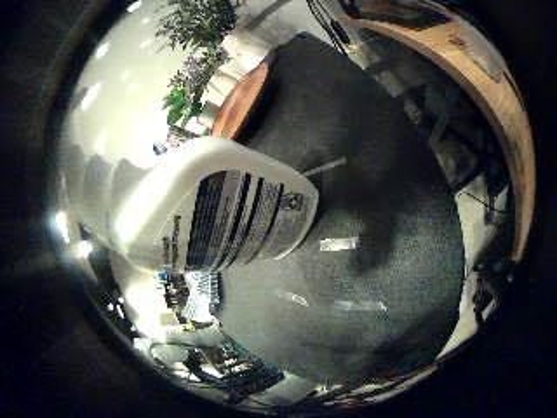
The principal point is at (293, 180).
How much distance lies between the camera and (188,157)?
48mm

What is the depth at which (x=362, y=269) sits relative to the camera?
90mm

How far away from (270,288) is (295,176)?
0.16m

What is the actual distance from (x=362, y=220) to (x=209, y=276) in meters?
0.32

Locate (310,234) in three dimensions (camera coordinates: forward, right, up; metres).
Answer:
(0.128, 0.014, -0.059)

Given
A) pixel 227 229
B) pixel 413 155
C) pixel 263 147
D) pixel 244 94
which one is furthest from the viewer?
pixel 244 94

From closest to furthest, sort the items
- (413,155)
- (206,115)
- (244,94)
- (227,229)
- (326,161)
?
1. (227,229)
2. (413,155)
3. (326,161)
4. (244,94)
5. (206,115)

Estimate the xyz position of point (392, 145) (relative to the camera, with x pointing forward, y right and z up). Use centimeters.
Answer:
(10.0, 8.6, 2.9)

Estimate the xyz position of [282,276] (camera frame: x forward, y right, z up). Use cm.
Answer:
(13.3, -1.8, -11.9)

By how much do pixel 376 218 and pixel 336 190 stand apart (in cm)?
4.5

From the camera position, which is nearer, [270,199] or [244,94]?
[270,199]

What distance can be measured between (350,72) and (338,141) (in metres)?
0.12

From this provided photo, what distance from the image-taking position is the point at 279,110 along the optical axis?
21.8cm

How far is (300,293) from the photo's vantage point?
0.376 ft

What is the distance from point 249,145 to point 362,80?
0.729 feet

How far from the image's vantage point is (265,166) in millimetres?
81

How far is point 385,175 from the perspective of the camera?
10.0 cm

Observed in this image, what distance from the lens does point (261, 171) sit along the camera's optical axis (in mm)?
77

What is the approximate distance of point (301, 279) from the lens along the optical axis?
0.12m

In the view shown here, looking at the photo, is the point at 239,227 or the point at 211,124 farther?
the point at 211,124

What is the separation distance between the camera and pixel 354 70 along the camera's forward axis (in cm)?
14.1

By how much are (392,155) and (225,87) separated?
0.48m

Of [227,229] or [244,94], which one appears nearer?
[227,229]
